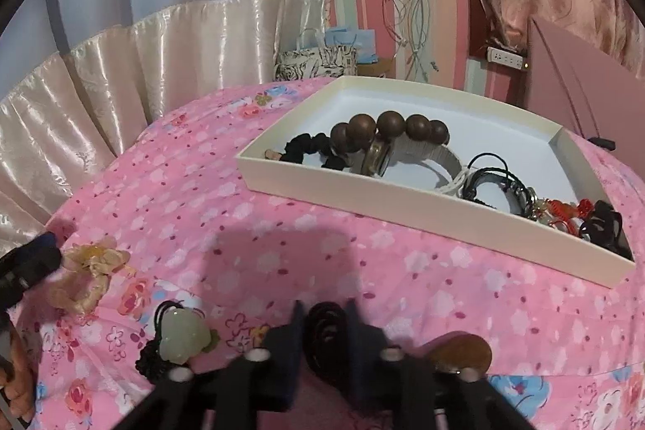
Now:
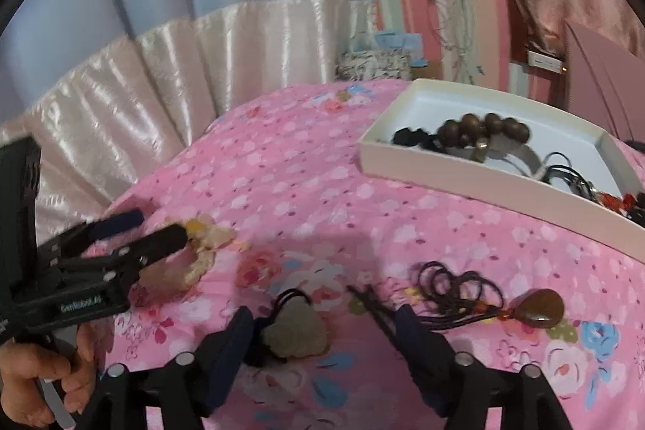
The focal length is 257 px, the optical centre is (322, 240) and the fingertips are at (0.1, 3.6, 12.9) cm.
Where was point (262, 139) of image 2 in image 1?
[172, 152]
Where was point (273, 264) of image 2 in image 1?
[146, 293]
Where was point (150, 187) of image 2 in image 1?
[71, 207]
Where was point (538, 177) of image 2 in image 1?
[455, 186]
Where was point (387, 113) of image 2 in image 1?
[285, 119]
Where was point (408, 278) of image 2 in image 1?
[259, 316]
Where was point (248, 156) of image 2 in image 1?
[152, 173]
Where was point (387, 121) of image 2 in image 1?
[285, 127]
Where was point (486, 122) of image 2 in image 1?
[379, 122]
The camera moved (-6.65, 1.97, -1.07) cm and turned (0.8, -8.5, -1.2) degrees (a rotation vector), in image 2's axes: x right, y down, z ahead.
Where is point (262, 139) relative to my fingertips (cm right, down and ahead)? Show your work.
Match in image 1: (172, 152)
Lens distortion: too large to triangulate
Estimated depth: about 30.5 cm
Right of the camera: about -7.6 cm
Down from the camera: about -12.9 cm
From the fingertips = (right, down, depth) - fingertips = (-7.6, -12.9, 30.5) - (0.1, 3.6, 12.9) = (-7.7, -16.5, 17.6) cm
Would closing now pinch that exact spot? no
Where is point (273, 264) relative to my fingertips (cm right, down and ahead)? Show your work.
Match in image 1: (146, 293)
Lens distortion: too large to triangulate
Estimated depth: about 17.1 cm
Right of the camera = (x - centre x) * depth / focal length = (273 - 322) * 17.1 / 257 = -3.3 cm
Down from the camera = (y - centre y) * depth / focal length = (264 - 240) * 17.1 / 257 = 1.6 cm
From the fingertips = (right, down, depth) - fingertips = (-3.3, 1.6, 17.1) - (0.1, 3.6, 12.9) = (-3.4, -2.0, 4.2) cm
Would closing now pinch that exact spot? no
